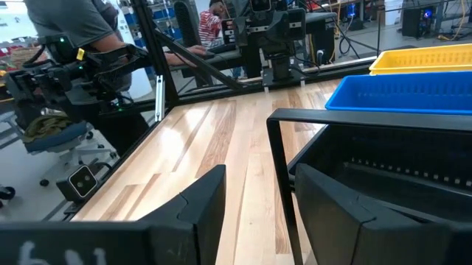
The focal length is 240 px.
[INFO] the yellow basket at (445, 58) L-R distance from jaws (cm; count right as positive): 30.5
[INFO] finger alignment to the blue basket at (435, 93) (cm; count right and up as positive): 22.9, 0.2
[INFO] Camera frame vertical offset sign from the gripper axis for the yellow basket at (445, 58): up
